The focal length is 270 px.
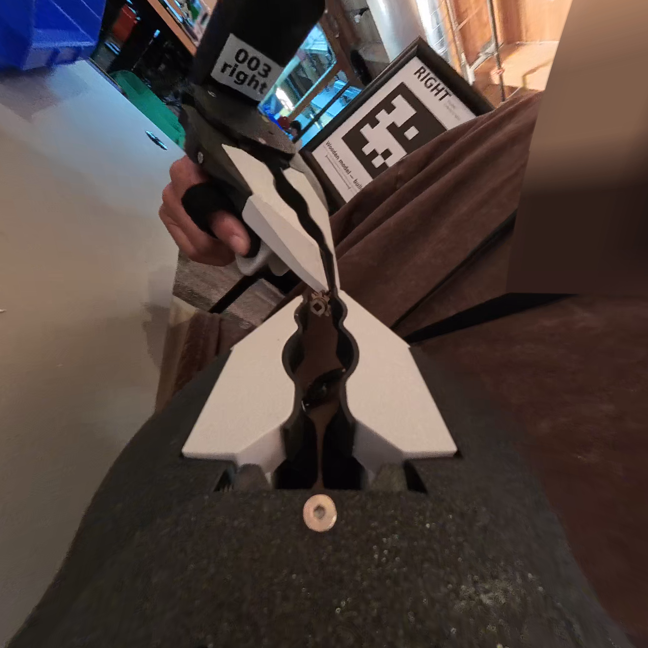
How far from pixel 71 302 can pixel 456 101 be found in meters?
0.639

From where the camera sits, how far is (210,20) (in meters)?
0.162

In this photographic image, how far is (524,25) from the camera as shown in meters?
2.884

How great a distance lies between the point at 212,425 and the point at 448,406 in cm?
6.3

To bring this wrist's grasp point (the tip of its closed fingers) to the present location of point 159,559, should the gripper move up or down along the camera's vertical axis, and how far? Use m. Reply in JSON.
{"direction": "down", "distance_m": 0.053}

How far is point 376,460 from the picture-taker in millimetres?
69

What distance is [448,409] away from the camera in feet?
0.244

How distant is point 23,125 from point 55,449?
0.297 m

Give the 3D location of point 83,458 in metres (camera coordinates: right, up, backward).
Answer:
(-0.122, -0.068, -0.138)

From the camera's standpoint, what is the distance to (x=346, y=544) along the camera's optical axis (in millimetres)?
46

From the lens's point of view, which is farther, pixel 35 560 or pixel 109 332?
pixel 109 332

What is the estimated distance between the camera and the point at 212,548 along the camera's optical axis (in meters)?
0.045

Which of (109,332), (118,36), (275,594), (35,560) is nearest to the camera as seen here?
(275,594)

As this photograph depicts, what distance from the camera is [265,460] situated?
0.068 meters

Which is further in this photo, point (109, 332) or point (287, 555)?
point (109, 332)

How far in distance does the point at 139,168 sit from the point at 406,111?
18.83 inches

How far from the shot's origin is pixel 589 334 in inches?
5.91

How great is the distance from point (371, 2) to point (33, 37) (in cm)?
448.6

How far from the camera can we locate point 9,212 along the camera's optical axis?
0.185 m

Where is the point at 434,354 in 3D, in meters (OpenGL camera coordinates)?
(0.093, -0.026, -0.228)

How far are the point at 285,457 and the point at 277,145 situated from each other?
0.199m

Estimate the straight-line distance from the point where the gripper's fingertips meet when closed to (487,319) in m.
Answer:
0.125

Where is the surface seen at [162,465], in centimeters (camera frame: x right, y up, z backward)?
(-3.6, -3.2, -6.1)

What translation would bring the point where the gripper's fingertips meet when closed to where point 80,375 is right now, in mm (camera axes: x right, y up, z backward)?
(-143, -44, -7)

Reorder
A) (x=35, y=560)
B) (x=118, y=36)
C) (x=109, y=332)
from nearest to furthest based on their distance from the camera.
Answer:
(x=35, y=560), (x=109, y=332), (x=118, y=36)

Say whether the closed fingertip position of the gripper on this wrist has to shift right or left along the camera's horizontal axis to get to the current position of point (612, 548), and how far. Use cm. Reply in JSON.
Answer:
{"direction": "right", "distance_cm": 13.1}

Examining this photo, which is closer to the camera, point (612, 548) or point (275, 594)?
point (275, 594)
